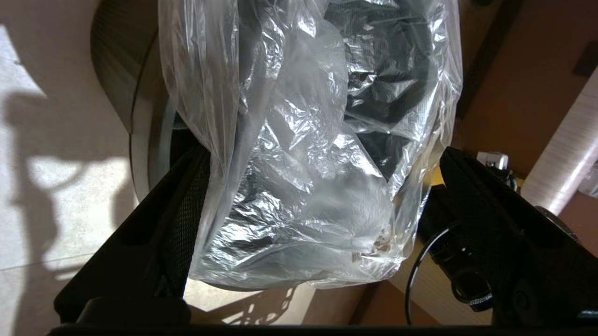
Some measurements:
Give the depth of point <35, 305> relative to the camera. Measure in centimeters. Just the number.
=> 41.4
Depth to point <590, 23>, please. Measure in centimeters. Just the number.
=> 72.8
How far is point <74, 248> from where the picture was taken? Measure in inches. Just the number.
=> 16.3
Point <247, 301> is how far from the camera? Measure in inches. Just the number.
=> 29.4
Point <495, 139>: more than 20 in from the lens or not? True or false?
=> True
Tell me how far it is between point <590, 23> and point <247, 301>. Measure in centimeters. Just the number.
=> 107.7
